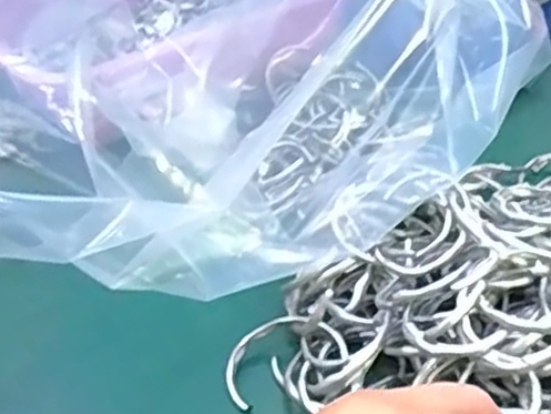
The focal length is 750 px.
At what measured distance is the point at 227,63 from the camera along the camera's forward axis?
1.787 ft

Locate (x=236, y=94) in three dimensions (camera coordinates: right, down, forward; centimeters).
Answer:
(-2.6, -8.1, 55.7)

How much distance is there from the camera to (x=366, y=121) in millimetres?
588

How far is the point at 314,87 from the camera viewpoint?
0.58 meters

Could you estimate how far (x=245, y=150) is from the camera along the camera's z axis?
21.36 inches

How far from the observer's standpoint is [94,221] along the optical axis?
11.93 inches

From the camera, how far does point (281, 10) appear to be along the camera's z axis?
576 mm

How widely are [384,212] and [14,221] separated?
20.3 centimetres

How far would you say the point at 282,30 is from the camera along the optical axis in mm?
572

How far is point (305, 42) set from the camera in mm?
591

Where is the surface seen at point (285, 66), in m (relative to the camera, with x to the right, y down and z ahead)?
(0.009, -0.109, 0.589)

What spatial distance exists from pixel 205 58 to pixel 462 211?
237 mm

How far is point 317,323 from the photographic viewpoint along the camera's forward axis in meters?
0.41

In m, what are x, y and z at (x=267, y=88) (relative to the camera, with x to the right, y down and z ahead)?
(-0.004, -0.090, 0.580)
